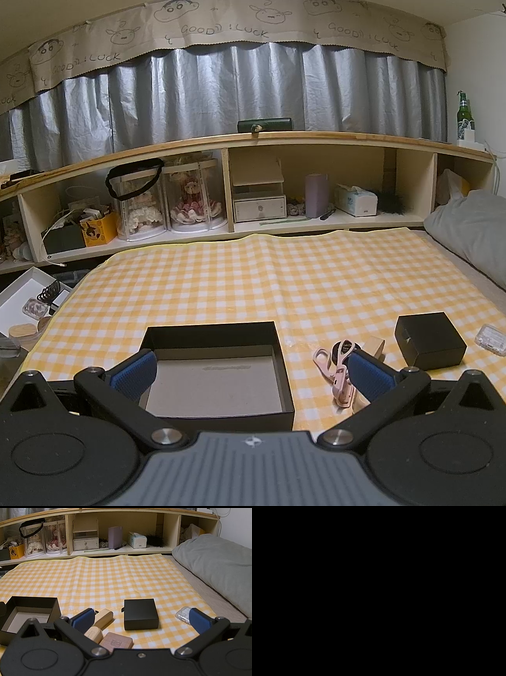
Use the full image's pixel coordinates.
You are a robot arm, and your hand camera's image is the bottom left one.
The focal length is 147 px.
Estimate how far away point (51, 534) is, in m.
0.827
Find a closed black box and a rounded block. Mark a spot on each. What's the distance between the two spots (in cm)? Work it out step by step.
Closed black box: pixel (141, 614), depth ≈ 41.7 cm
Rounded block: pixel (104, 617), depth ≈ 41.4 cm
Offset in the image plane ≈ 10.9 cm
Depth offset = 41.7 − 41.4 = 0.3 cm
Straight-line distance = √(offset in the image plane² + depth offset²) = √(10.9² + 0.3²) = 10.9 cm
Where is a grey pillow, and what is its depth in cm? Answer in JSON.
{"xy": [238, 572], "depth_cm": 54.8}
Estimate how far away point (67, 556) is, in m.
0.803
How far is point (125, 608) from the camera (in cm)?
43.7
